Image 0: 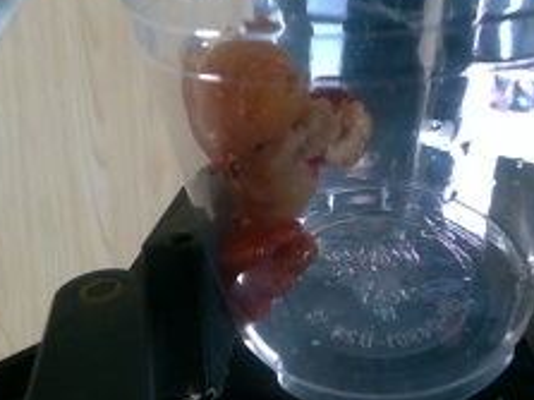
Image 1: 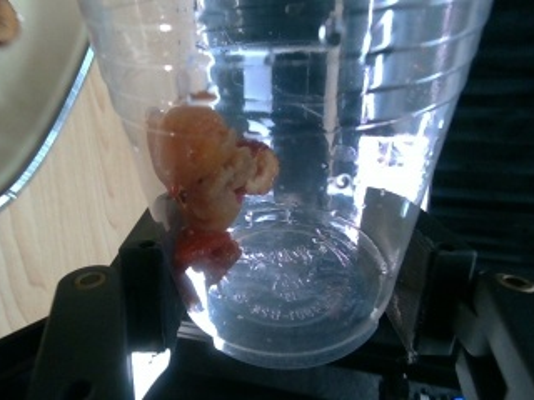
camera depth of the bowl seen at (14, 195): 0.102 meters
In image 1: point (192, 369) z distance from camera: 1.386 meters
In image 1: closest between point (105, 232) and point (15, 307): point (15, 307)
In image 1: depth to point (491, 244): 1.927 meters
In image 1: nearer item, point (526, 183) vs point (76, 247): point (76, 247)
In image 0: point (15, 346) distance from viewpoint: 0.326 meters
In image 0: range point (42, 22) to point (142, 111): 0.114 meters
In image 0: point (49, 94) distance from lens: 0.307 meters
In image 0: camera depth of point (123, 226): 0.405 meters
